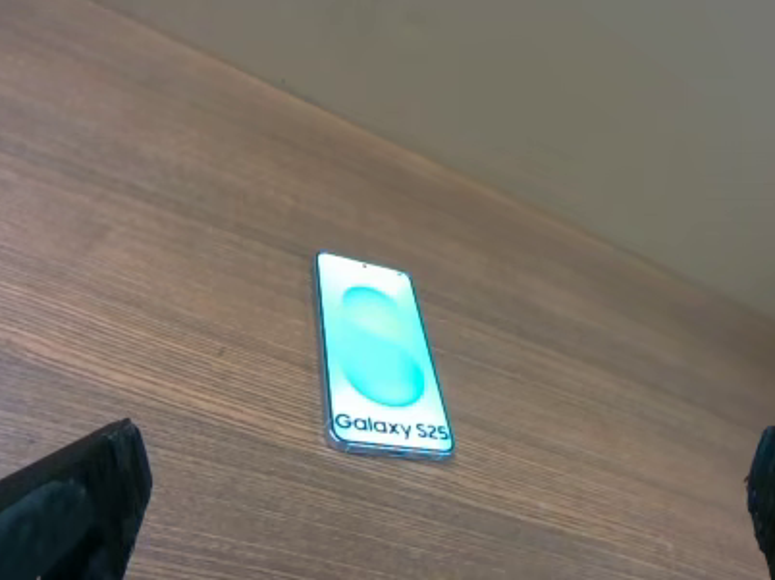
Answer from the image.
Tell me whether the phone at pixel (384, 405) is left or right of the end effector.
Left, judging by the image.
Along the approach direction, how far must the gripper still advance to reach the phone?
About 0.18 meters, forward only.
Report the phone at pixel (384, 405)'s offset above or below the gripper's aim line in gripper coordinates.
It's 0.15 meters down.
